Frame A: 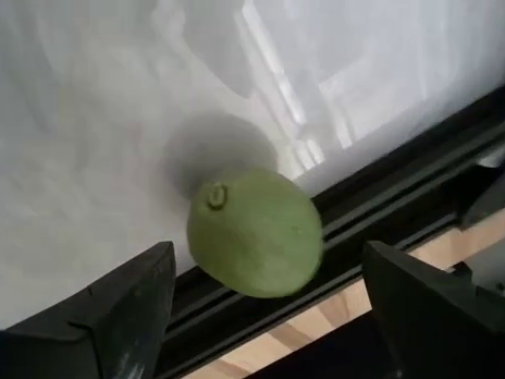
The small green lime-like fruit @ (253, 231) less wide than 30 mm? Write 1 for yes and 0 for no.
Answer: 0
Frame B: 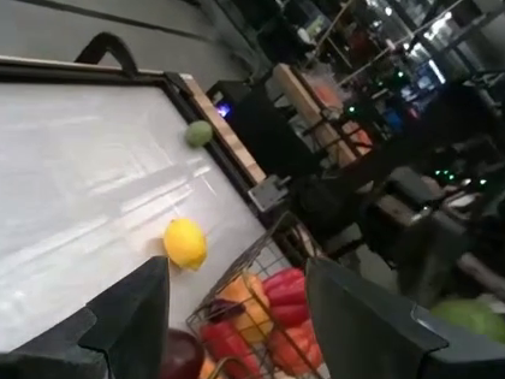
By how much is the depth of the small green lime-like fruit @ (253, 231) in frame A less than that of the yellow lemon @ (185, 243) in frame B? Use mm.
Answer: 374 mm
